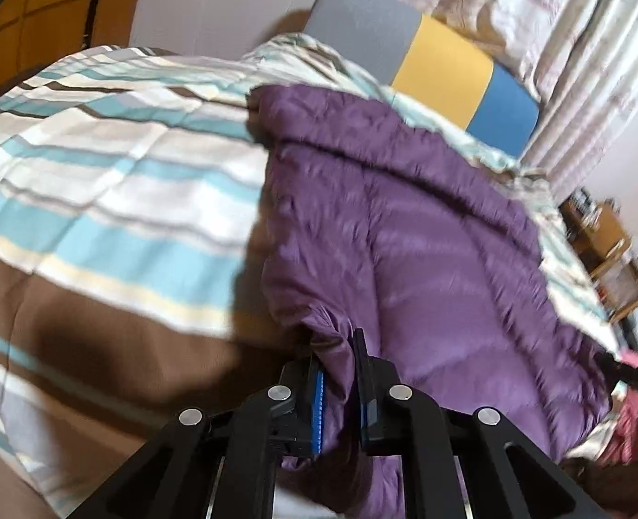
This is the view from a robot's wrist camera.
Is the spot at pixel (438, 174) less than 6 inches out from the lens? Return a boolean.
false
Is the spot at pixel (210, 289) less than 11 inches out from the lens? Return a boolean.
true
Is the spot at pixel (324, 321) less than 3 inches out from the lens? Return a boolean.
false
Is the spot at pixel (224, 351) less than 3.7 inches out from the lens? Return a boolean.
false
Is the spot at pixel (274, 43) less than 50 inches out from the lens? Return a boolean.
true
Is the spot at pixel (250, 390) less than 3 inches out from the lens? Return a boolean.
false
